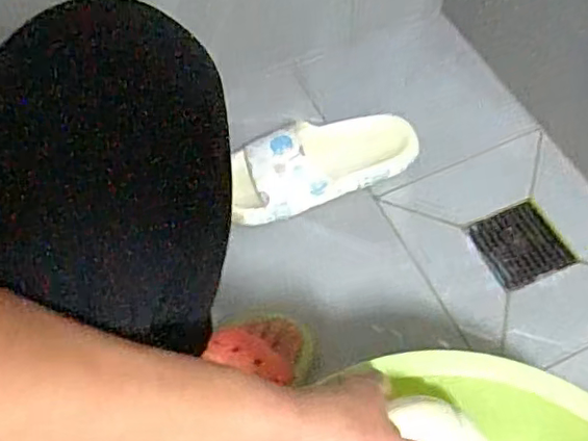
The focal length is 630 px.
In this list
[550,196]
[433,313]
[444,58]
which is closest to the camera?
[433,313]

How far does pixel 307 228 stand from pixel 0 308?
506 millimetres

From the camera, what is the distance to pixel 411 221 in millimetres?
779

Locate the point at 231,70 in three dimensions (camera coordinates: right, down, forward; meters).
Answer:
(-0.086, -0.206, 0.858)

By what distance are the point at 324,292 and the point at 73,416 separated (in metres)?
0.468

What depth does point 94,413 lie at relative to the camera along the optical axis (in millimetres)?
287

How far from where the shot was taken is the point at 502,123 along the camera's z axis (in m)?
0.858

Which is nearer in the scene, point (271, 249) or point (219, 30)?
point (271, 249)

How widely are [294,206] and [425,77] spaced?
0.285 m

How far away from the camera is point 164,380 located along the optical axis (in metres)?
0.308

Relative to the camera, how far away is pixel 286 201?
2.451 ft

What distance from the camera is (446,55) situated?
894 millimetres

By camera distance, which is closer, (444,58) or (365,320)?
(365,320)

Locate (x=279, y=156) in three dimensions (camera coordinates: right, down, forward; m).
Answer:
(-0.017, -0.076, 0.744)

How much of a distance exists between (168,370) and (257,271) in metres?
0.422

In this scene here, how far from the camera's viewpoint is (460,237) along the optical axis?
2.525ft

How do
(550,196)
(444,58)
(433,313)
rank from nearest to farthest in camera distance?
(433,313) < (550,196) < (444,58)

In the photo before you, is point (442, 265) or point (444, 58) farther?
point (444, 58)

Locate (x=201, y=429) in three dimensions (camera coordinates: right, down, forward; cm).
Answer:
(-4.6, 10.4, 31.3)

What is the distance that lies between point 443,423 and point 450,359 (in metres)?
0.081

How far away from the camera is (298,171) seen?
0.735m

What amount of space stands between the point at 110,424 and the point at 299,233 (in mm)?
484

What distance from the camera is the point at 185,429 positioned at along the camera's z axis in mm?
308
